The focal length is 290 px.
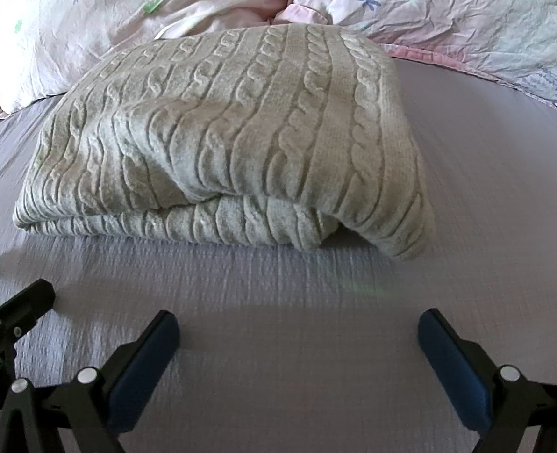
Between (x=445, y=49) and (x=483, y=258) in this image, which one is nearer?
(x=483, y=258)

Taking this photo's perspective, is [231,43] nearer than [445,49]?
Yes

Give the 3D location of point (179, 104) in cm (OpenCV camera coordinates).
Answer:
(-4.5, -5.5, 11.6)

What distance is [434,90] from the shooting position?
0.226 metres

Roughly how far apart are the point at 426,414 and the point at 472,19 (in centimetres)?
35.8

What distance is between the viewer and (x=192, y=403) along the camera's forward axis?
94 millimetres

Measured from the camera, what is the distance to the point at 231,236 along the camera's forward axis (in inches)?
5.10

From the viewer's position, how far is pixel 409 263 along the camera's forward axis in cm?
12.3

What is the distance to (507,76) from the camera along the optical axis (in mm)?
244

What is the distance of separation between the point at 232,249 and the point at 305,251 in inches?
1.35

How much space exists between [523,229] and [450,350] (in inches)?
4.63

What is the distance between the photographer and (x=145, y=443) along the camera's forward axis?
8.3 cm

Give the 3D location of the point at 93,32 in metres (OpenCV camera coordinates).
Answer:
(-0.228, -0.234, 0.232)

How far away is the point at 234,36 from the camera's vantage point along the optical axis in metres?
0.169

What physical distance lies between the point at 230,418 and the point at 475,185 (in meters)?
0.190

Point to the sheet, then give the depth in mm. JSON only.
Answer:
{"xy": [512, 211], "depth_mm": 140}

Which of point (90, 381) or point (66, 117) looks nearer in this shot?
point (90, 381)

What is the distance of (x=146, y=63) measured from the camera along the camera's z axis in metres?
0.157
